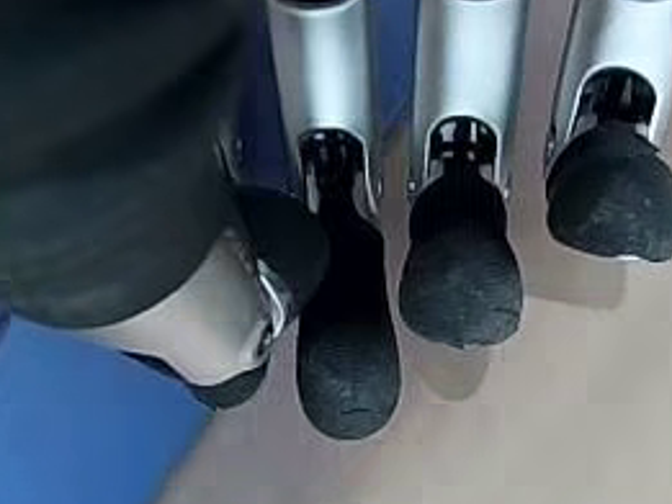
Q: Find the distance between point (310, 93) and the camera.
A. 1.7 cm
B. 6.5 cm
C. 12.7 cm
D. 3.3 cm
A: C
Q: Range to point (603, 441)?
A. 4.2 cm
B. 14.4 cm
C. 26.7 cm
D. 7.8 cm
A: B
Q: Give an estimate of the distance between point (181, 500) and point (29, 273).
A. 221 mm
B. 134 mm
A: B
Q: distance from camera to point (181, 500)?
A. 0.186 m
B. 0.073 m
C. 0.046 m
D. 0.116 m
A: A
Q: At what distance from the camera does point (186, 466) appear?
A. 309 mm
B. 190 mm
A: B
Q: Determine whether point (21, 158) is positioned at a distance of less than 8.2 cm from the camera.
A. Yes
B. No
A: A
